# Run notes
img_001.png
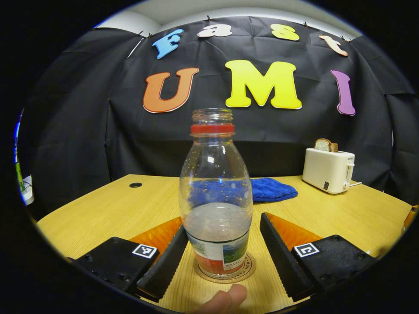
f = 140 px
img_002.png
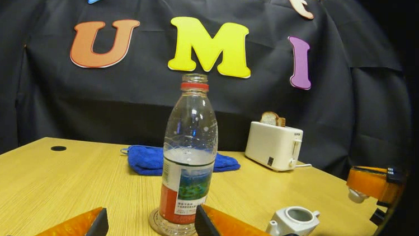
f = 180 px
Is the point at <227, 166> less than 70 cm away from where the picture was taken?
yes

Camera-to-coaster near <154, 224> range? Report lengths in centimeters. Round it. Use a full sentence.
The distance between the lens and the coaster near <154, 224> is 19 cm.

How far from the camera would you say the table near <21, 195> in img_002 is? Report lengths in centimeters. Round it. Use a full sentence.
Seen from the camera, the table near <21, 195> in img_002 lies at a depth of 13 cm.

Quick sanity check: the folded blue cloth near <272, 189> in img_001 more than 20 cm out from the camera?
yes

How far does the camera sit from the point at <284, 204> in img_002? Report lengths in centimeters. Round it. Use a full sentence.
The picture puts the point at <284, 204> in img_002 at a depth of 32 cm.

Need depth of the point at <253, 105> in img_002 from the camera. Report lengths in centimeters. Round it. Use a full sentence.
The depth of the point at <253, 105> in img_002 is 73 cm.

